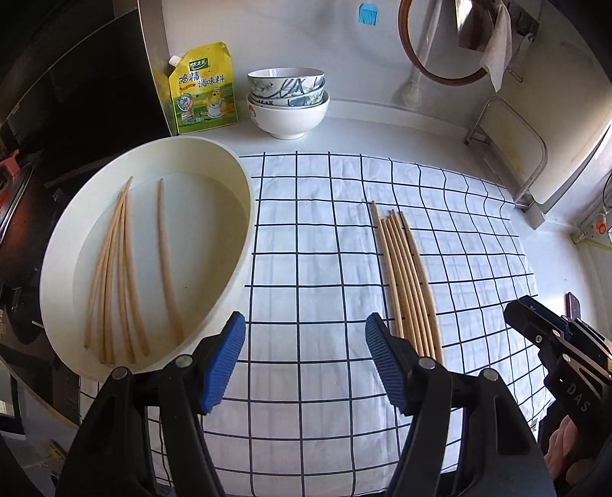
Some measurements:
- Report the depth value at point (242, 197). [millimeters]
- Looking through the camera, point (242, 197) is about 244 mm away.
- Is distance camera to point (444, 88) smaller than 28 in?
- Yep
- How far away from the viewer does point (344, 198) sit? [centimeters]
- Point (344, 198) lies at roughly 30.2 cm from the camera.
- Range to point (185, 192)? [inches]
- The camera sees point (185, 192) at a depth of 10.4 in.
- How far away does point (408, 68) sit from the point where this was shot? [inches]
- The depth of point (408, 68) is 12.3 in.
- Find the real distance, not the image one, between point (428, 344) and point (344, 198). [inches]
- The distance from point (428, 344) to point (344, 198) is 8.2 in.
